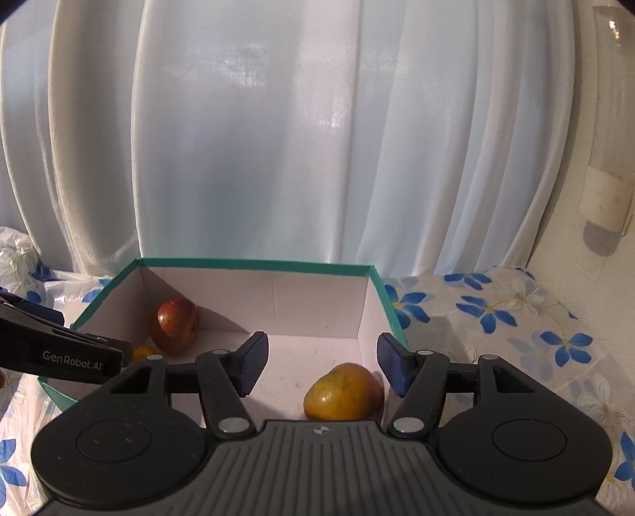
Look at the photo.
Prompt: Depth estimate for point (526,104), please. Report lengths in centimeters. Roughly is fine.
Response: Estimated at 34 centimeters.

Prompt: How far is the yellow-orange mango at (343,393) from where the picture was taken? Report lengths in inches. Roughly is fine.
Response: It's 9 inches away.

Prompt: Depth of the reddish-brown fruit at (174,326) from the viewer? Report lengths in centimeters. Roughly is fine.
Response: 29 centimeters from the camera.

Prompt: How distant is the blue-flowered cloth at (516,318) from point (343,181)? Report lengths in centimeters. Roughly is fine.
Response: They're about 35 centimeters apart.

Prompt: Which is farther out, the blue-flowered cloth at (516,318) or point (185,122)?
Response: The blue-flowered cloth at (516,318) is the farther one.

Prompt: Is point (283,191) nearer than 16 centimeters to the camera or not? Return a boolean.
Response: false

